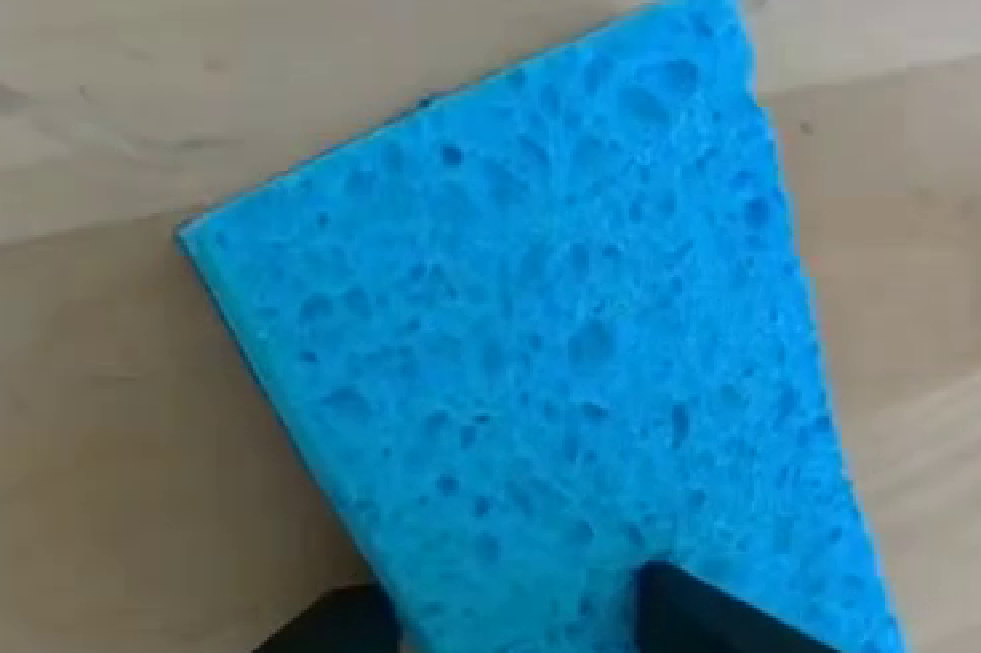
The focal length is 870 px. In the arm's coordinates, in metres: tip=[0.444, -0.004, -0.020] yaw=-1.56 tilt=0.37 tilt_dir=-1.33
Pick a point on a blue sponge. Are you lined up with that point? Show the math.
Blue sponge: at (507, 286)
Where the gripper would land: (502, 596)
Offset right in the picture: about -0.007 m
Offset up in the picture: about 0.040 m
Picture right, in the arm's axes = (cos(yaw), sin(yaw)) = (cos(-1.56), sin(-1.56)) = (0.011, -1.000)
Picture up, in the arm's axes = (-sin(yaw), cos(yaw)) = (1.000, 0.011)
Move = offset right * picture right + offset up * picture up = -0.007 * (0.011, -1.000) + 0.040 * (1.000, 0.011) = (0.040, 0.007) m
Goal = tip + move = (0.444, -0.004) + (0.040, 0.007) = (0.484, 0.003) m
Distance to move = sqrt(0.040^2 + 0.007^2) = 0.041 m
Lined up (within 0.02 m)? 0.041 >= 0.02, so no
